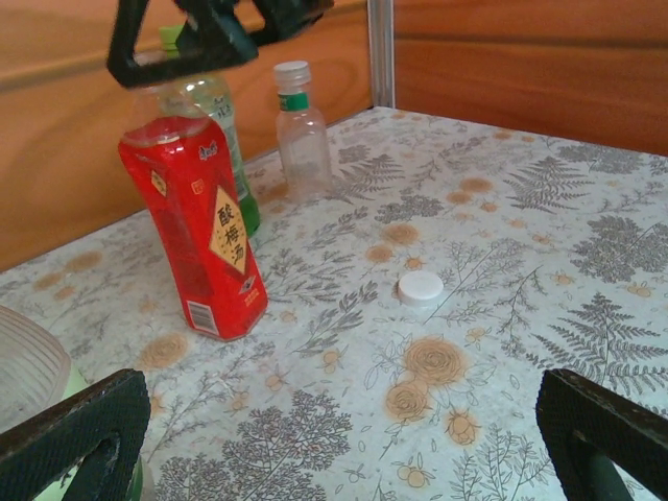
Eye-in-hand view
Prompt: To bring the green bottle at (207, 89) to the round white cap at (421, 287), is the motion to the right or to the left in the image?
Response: Right

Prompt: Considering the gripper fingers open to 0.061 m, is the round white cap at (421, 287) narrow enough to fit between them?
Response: Yes

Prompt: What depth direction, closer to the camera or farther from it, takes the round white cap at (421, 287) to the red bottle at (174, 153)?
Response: Closer

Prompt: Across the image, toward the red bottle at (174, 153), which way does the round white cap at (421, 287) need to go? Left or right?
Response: Left

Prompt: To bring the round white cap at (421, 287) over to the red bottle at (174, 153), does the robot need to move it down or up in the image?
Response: Up

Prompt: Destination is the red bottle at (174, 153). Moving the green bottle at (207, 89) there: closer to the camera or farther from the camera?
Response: Closer

